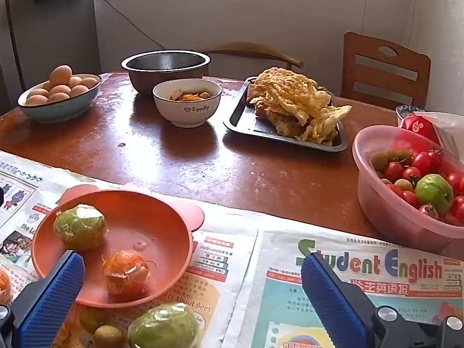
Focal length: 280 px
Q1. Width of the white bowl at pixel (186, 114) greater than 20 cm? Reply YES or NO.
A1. NO.

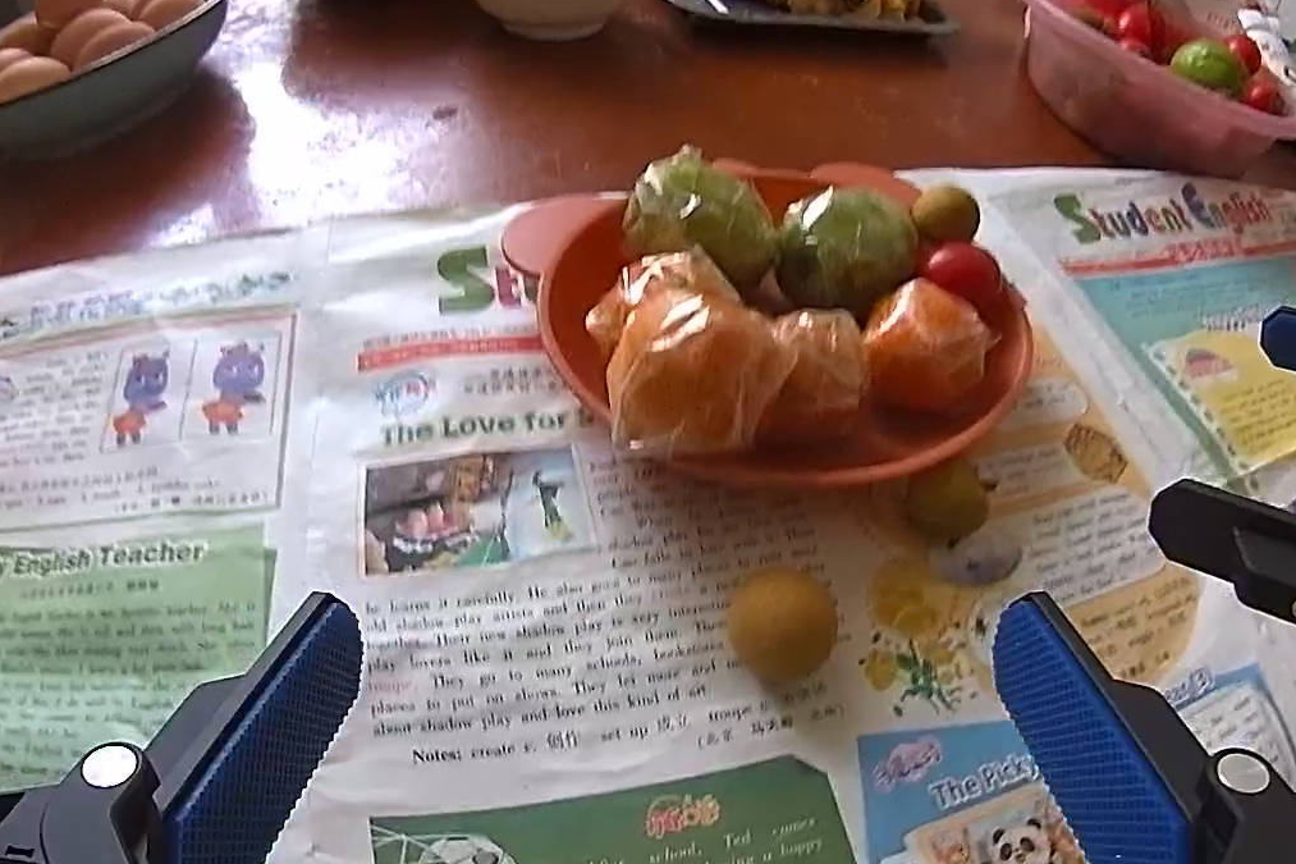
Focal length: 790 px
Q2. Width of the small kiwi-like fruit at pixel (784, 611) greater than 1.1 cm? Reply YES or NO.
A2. YES.

